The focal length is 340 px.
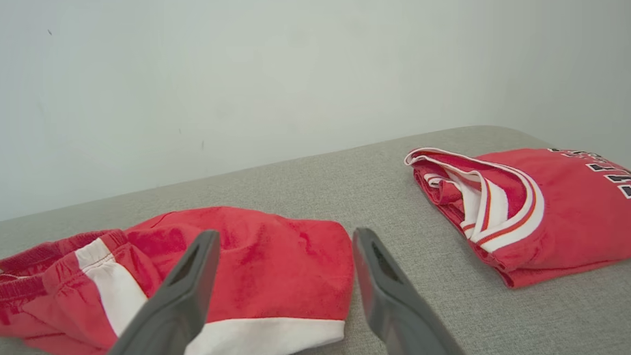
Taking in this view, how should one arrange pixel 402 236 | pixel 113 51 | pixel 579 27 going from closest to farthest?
pixel 402 236
pixel 113 51
pixel 579 27

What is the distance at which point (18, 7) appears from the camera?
1.802 feet

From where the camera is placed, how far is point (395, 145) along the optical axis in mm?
491

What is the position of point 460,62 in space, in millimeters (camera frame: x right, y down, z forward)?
(265, -208, 658)

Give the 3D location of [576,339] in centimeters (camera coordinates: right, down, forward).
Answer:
(15.9, 9.7, 19.1)

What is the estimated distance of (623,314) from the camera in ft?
0.66

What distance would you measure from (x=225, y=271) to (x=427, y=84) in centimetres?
58.5

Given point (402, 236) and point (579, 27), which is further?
point (579, 27)

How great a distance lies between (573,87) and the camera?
2.275 feet

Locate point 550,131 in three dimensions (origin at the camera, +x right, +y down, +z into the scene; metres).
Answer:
(0.485, -0.094, 0.724)

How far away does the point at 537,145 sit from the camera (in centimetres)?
44.2

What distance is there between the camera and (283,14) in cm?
60.0

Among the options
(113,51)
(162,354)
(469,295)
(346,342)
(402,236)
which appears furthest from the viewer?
(113,51)

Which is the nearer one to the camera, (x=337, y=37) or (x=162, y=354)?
(x=162, y=354)

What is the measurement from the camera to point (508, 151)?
0.35m

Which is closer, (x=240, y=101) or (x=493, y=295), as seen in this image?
(x=493, y=295)

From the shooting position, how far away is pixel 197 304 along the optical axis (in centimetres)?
8.2

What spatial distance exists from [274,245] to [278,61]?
47.2 centimetres

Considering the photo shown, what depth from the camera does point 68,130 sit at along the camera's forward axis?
0.62m

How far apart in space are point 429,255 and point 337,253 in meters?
0.08

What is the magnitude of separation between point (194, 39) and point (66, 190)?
409 mm

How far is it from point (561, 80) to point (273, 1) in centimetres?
56.3

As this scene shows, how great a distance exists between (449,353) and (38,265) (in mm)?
293
